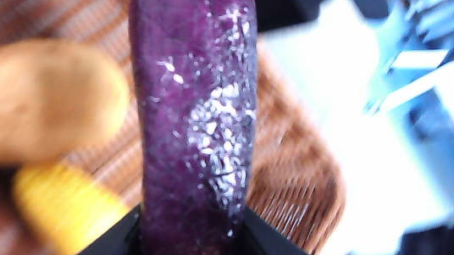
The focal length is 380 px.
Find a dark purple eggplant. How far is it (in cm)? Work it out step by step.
Pixel: (196, 95)
Edges: (142, 137), (253, 137)
Apparent size = 253 - 142 = 111 px
True size ≈ 2.7 cm
Depth = focal length * true size / apparent size = 380 * 2.7 / 111 = 9.2 cm
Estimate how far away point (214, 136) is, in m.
0.087
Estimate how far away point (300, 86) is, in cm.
51.5
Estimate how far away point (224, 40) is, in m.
0.085
